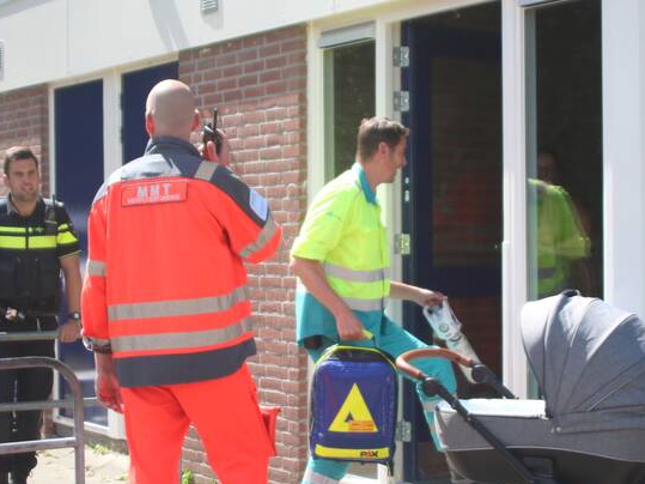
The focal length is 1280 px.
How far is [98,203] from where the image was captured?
5.04 meters

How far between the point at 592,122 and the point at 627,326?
1.79 m

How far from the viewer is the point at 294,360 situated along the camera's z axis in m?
7.51

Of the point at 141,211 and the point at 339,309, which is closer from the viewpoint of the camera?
the point at 141,211

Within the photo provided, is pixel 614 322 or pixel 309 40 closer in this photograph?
pixel 614 322

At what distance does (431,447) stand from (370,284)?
1.88m

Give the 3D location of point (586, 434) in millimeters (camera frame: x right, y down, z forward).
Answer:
(978, 710, 4720)

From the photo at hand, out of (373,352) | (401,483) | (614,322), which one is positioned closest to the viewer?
(614,322)

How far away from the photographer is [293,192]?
7528mm

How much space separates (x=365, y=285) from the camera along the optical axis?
19.9 feet

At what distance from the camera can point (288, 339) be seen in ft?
24.8

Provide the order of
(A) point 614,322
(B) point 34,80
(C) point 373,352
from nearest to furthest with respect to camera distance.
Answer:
(A) point 614,322 → (C) point 373,352 → (B) point 34,80

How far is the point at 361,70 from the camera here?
286 inches

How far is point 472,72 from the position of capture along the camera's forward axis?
8052 mm

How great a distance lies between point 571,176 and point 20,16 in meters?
5.61

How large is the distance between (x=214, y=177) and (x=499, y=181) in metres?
3.95

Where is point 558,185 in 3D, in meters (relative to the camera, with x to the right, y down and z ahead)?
(1.18, -0.28, 6.41)

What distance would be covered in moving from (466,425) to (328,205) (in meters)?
1.41

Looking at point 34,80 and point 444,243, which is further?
point 34,80

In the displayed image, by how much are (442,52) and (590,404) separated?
134 inches

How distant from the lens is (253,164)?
788cm

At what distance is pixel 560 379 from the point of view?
4773 mm

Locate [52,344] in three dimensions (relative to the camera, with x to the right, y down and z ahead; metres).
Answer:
(-1.63, 0.62, 7.71)
